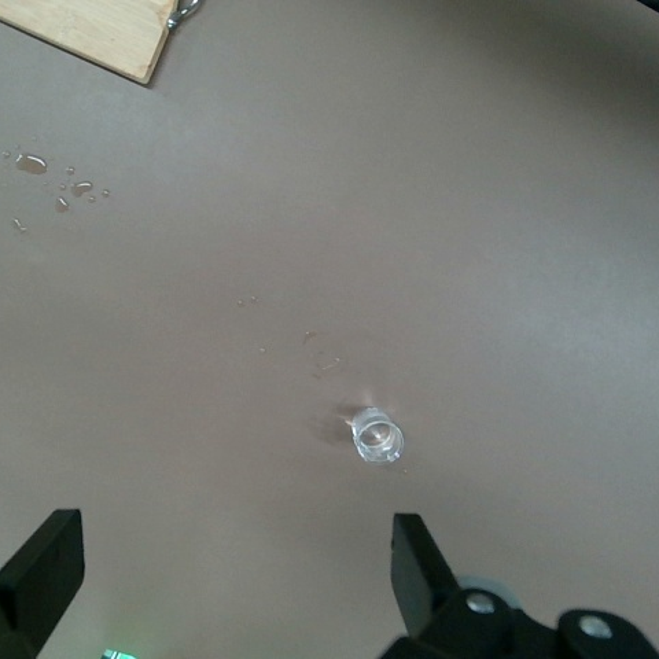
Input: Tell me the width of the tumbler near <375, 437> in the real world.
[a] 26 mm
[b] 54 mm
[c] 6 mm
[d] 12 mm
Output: [b] 54 mm
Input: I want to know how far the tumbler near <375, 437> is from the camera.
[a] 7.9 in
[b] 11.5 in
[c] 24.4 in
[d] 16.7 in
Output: [c] 24.4 in
